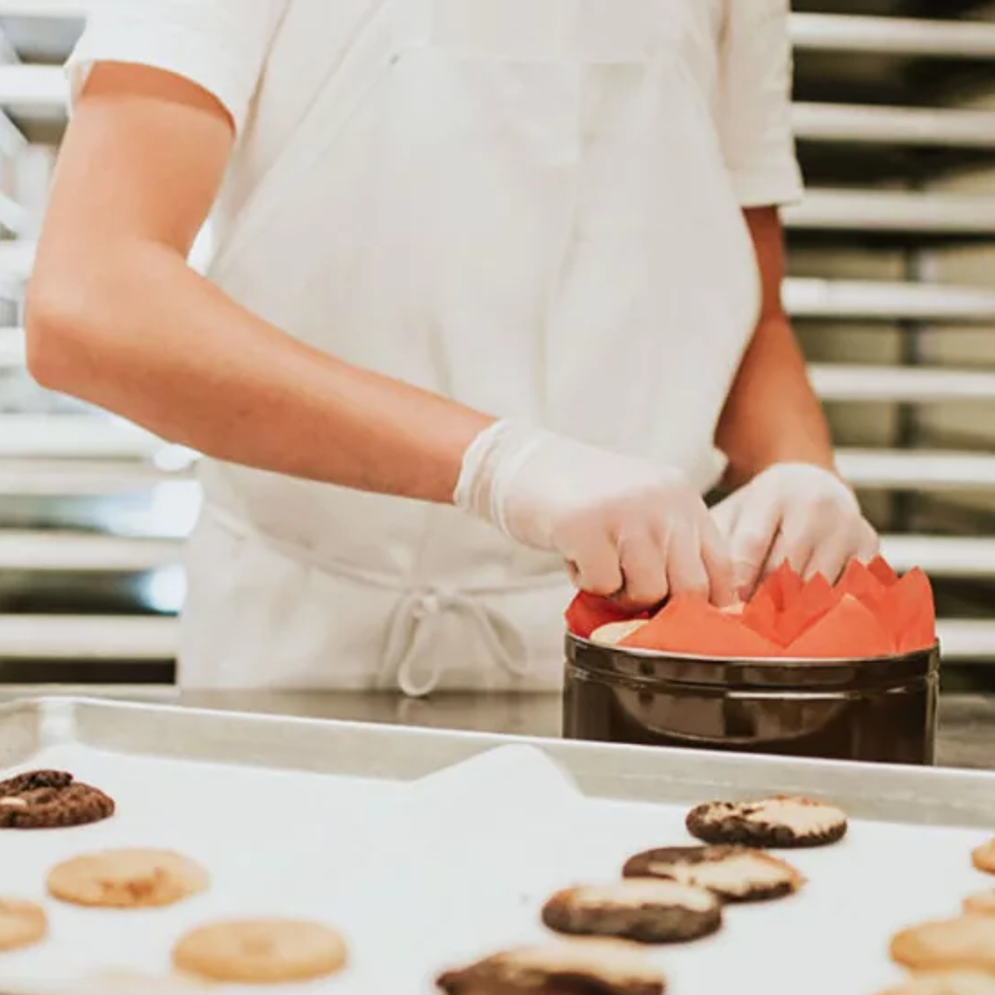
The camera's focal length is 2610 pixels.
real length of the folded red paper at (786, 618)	0.2 meters
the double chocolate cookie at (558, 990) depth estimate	1.0 meters
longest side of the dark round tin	0.2 meters
